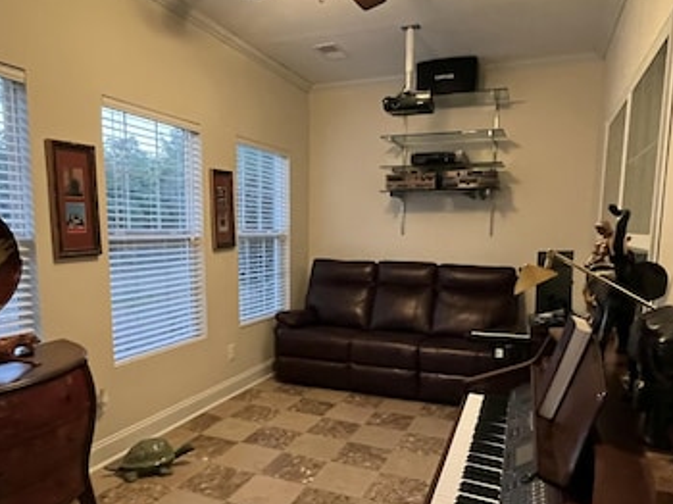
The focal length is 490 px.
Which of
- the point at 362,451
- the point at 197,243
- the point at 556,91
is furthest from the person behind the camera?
the point at 556,91

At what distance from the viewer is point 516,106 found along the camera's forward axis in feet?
14.4

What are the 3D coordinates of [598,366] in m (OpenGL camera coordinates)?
(0.55, -0.25, -1.02)

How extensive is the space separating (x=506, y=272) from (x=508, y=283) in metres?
0.10

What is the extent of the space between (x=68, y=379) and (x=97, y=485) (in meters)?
0.86

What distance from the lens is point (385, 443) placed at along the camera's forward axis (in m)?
2.97

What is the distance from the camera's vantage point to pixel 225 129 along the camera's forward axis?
371 centimetres

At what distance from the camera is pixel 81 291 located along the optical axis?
258cm

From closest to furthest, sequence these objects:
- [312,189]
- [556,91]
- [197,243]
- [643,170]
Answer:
1. [643,170]
2. [197,243]
3. [556,91]
4. [312,189]

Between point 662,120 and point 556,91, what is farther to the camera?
point 556,91

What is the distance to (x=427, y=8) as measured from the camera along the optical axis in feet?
10.8

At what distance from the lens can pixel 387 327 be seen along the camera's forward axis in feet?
13.9

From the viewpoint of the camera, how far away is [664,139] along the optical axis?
1.82m

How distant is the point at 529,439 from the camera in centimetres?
126

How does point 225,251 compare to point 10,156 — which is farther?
point 225,251

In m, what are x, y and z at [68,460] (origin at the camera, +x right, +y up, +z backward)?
(-1.08, -0.85, -1.91)

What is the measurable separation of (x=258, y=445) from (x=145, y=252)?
1.38 metres

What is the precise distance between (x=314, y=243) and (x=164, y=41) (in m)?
2.42

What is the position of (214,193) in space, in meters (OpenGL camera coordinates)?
(-0.88, 0.40, -3.56)

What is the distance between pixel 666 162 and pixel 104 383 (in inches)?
111

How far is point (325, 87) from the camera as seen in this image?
4.92 metres

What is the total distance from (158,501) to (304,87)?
3811mm

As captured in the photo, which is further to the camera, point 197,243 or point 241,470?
point 197,243
